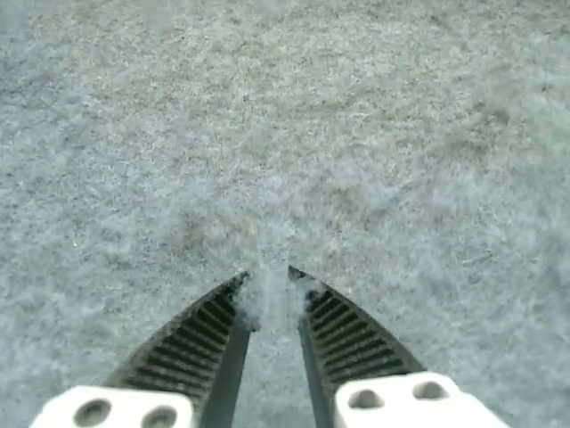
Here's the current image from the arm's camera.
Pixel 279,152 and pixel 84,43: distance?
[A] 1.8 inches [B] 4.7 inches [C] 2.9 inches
[B]
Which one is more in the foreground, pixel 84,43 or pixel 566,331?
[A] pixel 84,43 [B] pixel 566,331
[B]
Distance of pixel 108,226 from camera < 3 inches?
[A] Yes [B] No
[B]
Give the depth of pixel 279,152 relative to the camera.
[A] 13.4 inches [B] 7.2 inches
[B]
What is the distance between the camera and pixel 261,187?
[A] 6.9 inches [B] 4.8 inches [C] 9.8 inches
[A]
